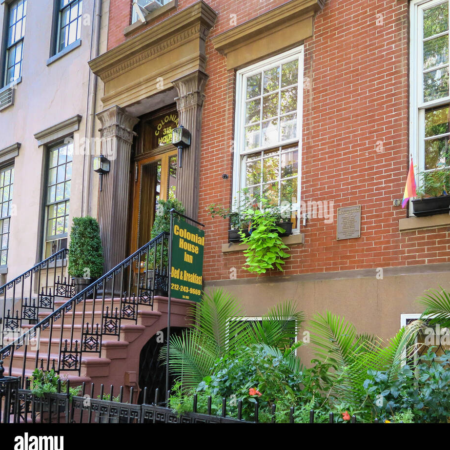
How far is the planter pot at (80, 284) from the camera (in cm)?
936.7
